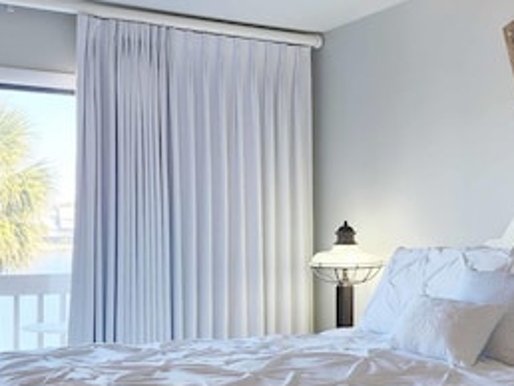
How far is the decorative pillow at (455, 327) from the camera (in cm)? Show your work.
Opposite edges: (402, 314), (490, 338)
True size ≈ 29.8 cm
Size in the image = √((490 − 402)² + (338 − 314)²) = 91 px
Focal length ≈ 860 px
Distance = focal length × true size / size in the image = 860 × 29.8 / 91 = 281.6 cm
